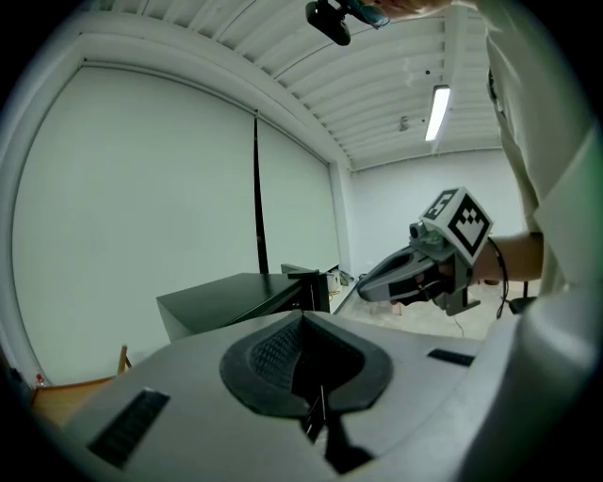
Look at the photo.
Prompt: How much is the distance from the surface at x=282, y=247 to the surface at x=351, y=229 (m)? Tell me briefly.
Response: Measured point to point, the surface at x=282, y=247 and the surface at x=351, y=229 are 1.83 m apart.

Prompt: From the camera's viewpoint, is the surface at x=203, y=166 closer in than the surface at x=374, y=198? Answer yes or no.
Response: Yes.

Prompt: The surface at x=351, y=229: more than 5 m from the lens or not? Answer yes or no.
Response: No.

